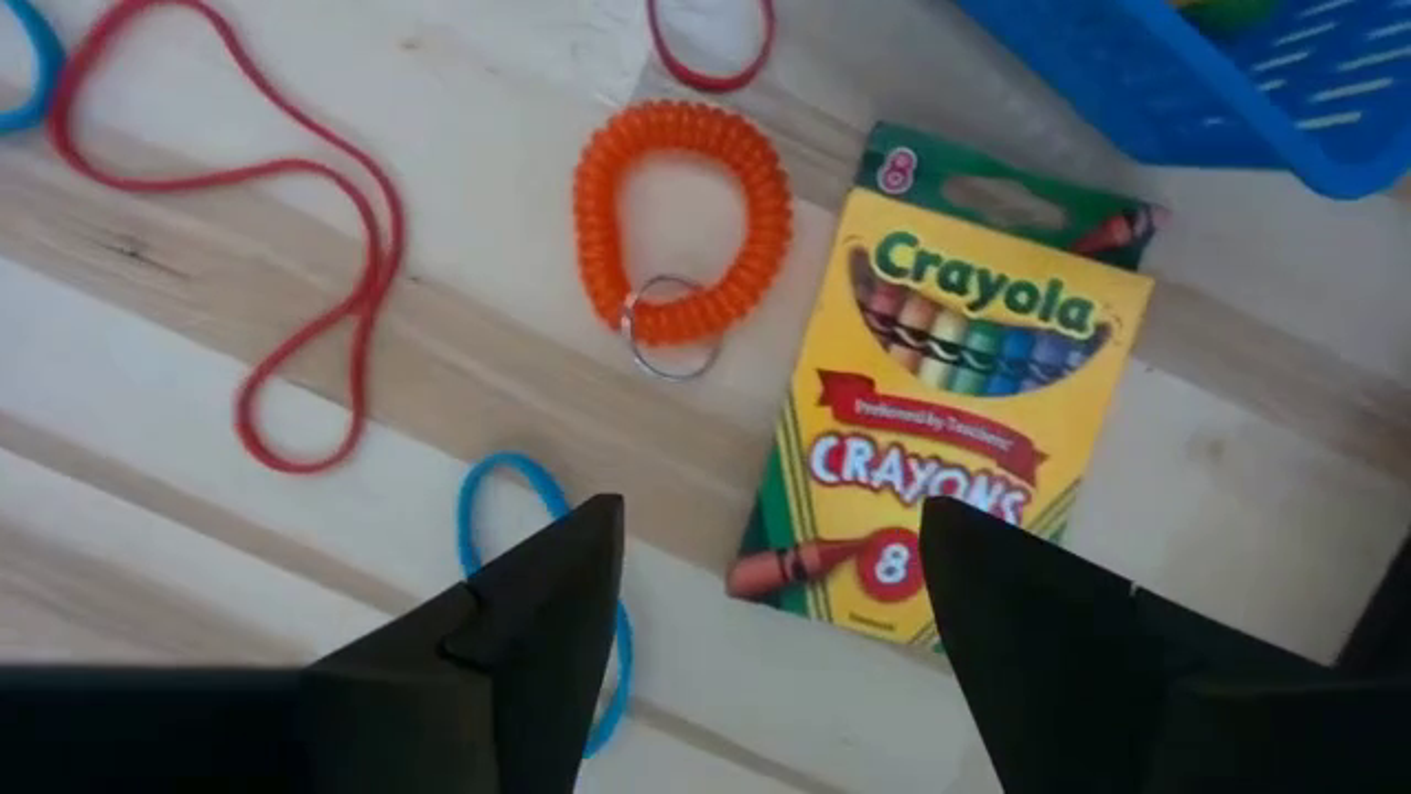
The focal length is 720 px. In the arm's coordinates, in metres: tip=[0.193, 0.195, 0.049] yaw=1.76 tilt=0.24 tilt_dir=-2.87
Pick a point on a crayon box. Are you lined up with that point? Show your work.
Crayon box: pixel (957, 387)
Where the gripper would land: (757, 446)
Offset right in the picture ≈ 0.045 m
Offset up in the picture ≈ 0.016 m
Picture right, in the arm's axes = (cos(yaw), sin(yaw)) = (cos(1.76), sin(1.76)) = (-0.188, 0.982)
Picture up, in the arm's axes = (-sin(yaw), cos(yaw)) = (-0.982, -0.188)
Move = offset right × picture right + offset up × picture up = 0.045 × (-0.188, 0.982) + 0.016 × (-0.982, -0.188) = (-0.024, 0.041) m
Goal = tip + move = (0.193, 0.195) + (-0.024, 0.041) = (0.169, 0.236) m
Length of the move = √((-0.024)² + 0.041²) = 0.048 m
Lined up (within 0.02 m)? 0.048 ≥ 0.02, so no
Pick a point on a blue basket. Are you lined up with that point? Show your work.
Blue basket: pixel (1235, 89)
Where the gripper would land: (757, 446)
Offset right in the picture ≈ 0.071 m
Offset up in the picture ≈ 0.067 m
Picture right, in the arm's axes = (cos(yaw), sin(yaw)) = (cos(1.76), sin(1.76)) = (-0.188, 0.982)
Picture up, in the arm's axes = (-sin(yaw), cos(yaw)) = (-0.982, -0.188)
Move = offset right × picture right + offset up × picture up = 0.071 × (-0.188, 0.982) + 0.067 × (-0.982, -0.188) = (-0.079, 0.057) m
Goal = tip + move = (0.193, 0.195) + (-0.079, 0.057) = (0.114, 0.252) m
Length of the move = √((-0.079)² + 0.057²) = 0.097 m
Lined up (within 0.02 m)? 0.097 ≥ 0.02, so no
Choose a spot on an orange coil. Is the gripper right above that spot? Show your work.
Orange coil: pixel (677, 217)
Where the gripper would land: (757, 446)
Offset right in the picture ≈ -0.019 m
Offset up in the picture ≈ 0.055 m
Picture right, in the arm's axes = (cos(yaw), sin(yaw)) = (cos(1.76), sin(1.76)) = (-0.188, 0.982)
Picture up, in the arm's axes = (-sin(yaw), cos(yaw)) = (-0.982, -0.188)
Move = offset right × picture right + offset up × picture up = -0.019 × (-0.188, 0.982) + 0.055 × (-0.982, -0.188) = (-0.050, -0.029) m
Goal = tip + move = (0.193, 0.195) + (-0.050, -0.029) = (0.143, 0.166) m
Length of the move = √((-0.050)² + (-0.029)²) = 0.058 m
Lined up (within 0.02 m)? 0.058 ≥ 0.02, so no
